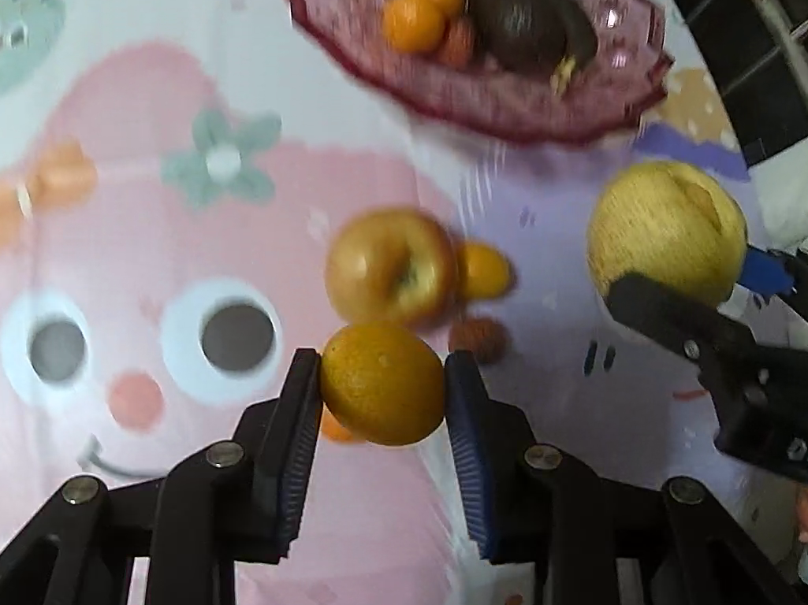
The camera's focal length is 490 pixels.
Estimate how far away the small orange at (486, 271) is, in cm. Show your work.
Physical size ≈ 3.1 cm
Endpoints: (486, 244), (487, 300)
Size in the image = √((487 - 486)² + (300 - 244)²) = 56 px
Depth = focal length · physical size / size in the image = 490 · 3.1 / 56 = 27.1 cm
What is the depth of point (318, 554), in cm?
22.3
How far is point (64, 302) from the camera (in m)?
0.239
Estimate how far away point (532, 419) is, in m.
0.259
